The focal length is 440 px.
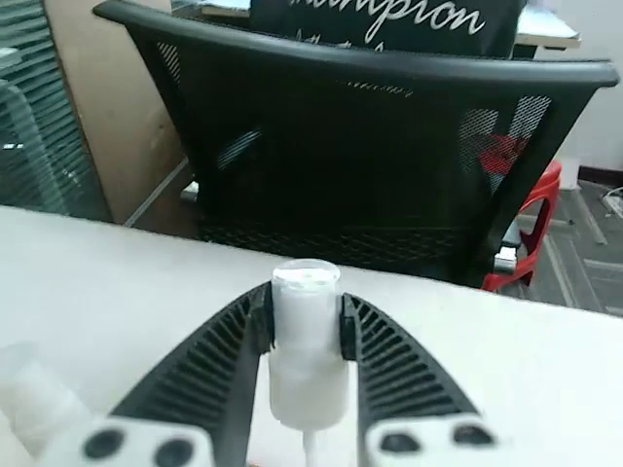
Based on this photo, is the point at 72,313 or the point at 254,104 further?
the point at 254,104

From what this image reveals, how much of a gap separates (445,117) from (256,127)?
22.1 centimetres

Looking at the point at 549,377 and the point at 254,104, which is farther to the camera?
the point at 254,104

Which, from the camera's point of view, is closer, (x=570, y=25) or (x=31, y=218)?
(x=31, y=218)

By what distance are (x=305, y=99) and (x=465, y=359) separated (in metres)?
0.309

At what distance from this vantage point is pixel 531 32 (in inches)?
47.52

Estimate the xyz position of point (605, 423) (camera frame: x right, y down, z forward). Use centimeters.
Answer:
(21.2, 14.0, 32.3)

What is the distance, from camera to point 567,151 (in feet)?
6.725

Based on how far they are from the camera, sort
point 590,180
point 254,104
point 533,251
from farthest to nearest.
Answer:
point 590,180 → point 533,251 → point 254,104

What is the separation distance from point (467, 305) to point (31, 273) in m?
0.390

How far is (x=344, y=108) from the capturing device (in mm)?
483

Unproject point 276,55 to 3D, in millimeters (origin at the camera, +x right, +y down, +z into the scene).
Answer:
(-37, -160, 396)

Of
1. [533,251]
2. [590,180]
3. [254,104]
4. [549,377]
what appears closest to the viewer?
[549,377]

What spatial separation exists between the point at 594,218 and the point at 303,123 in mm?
1786

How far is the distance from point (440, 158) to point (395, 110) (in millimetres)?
89

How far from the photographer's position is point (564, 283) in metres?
1.523

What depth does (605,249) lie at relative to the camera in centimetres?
169.2

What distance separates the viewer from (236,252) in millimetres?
427

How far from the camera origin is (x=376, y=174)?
1.849 feet

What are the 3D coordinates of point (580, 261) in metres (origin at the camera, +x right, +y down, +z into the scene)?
(0.967, 0.100, 1.626)

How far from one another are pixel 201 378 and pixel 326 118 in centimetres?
43.8

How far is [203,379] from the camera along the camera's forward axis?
0.304 ft

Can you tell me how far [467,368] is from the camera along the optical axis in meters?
0.352
